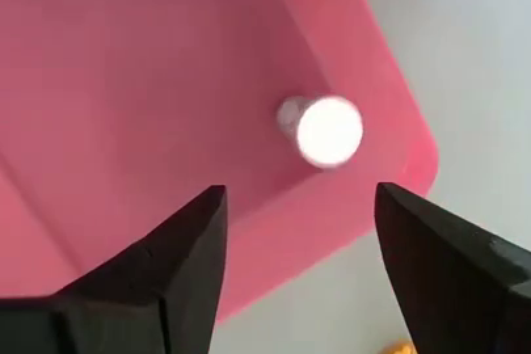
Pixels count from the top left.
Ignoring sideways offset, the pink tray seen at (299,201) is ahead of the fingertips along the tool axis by 10.9 cm.
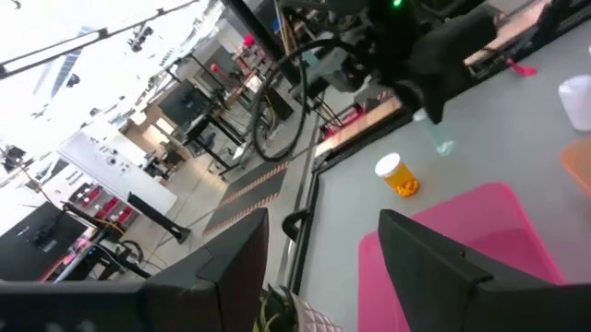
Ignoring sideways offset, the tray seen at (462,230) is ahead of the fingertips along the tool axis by 21.4 cm.
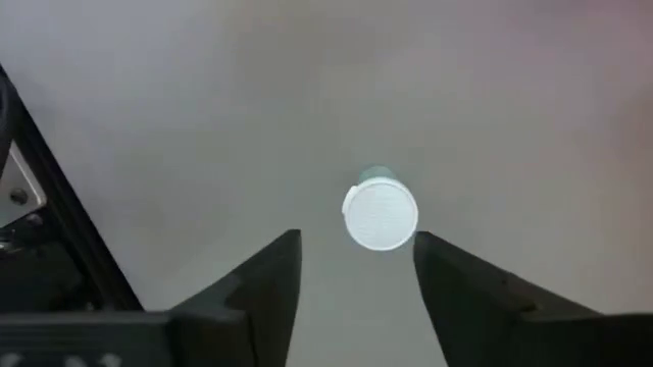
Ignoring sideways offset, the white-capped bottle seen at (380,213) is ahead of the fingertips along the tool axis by 1.9 cm.
